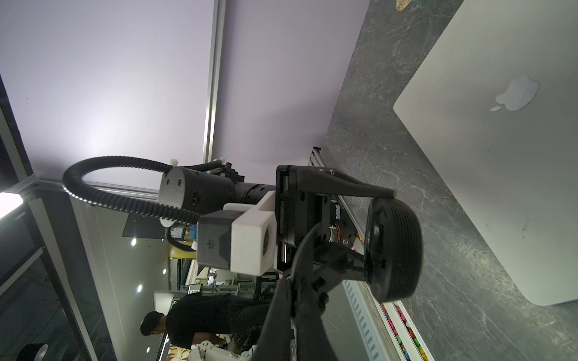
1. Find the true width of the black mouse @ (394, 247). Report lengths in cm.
3.7 centimetres
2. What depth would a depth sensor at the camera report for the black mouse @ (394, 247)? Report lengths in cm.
12.3 centimetres
